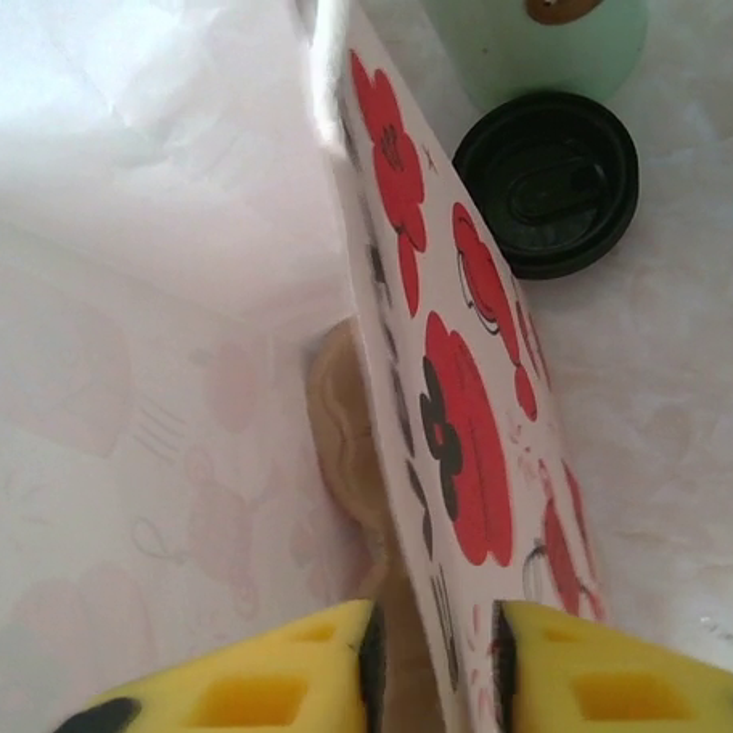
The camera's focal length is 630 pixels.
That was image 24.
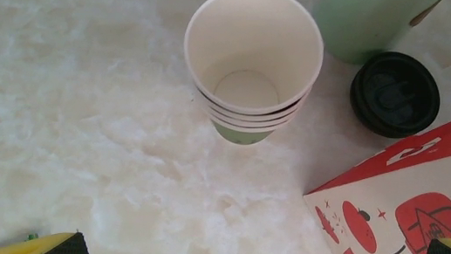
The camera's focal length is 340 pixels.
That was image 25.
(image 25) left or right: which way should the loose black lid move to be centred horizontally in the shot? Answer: Left.
